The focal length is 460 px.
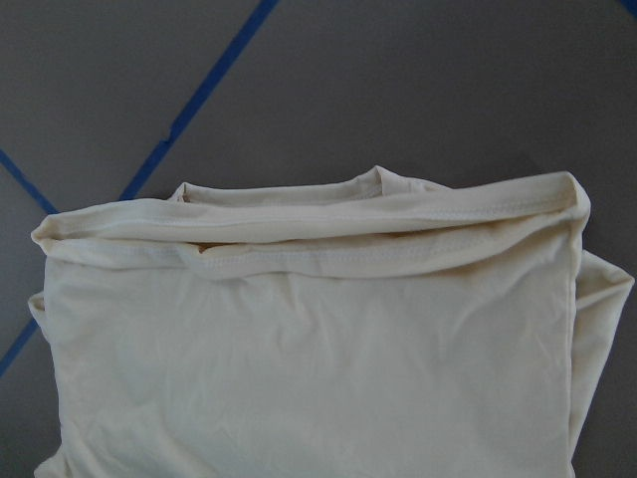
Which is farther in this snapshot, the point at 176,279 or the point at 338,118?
the point at 176,279

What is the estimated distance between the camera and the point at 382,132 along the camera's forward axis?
0.995ft

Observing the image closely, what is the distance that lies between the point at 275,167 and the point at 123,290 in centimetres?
16.4

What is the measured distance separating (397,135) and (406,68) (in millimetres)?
42

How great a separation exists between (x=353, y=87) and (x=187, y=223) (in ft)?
0.496

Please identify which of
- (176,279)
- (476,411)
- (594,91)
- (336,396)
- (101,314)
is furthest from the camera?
(101,314)

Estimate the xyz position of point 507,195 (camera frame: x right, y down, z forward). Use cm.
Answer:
(11.0, -2.4, 26.9)

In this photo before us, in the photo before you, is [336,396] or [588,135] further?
[336,396]

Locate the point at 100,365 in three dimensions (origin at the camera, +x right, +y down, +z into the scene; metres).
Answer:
(-0.192, 0.112, 0.402)

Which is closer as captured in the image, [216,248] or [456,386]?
[456,386]

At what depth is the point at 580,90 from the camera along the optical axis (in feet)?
0.868

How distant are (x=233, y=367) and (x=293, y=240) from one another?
0.117 metres

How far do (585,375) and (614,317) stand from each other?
0.137 ft

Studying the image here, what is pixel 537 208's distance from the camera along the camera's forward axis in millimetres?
265

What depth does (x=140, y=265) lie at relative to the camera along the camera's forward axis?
36.0 centimetres

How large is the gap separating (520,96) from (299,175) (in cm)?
14.9

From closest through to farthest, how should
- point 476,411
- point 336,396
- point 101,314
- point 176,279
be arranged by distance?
point 476,411 → point 336,396 → point 176,279 → point 101,314

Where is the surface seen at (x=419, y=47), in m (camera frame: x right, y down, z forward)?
(0.062, -0.118, 0.286)

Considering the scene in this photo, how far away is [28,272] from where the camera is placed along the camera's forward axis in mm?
417

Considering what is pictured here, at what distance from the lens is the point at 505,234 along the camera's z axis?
277 millimetres

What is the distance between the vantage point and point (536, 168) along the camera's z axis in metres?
0.279

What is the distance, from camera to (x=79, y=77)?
362mm

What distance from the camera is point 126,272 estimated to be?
0.368 meters
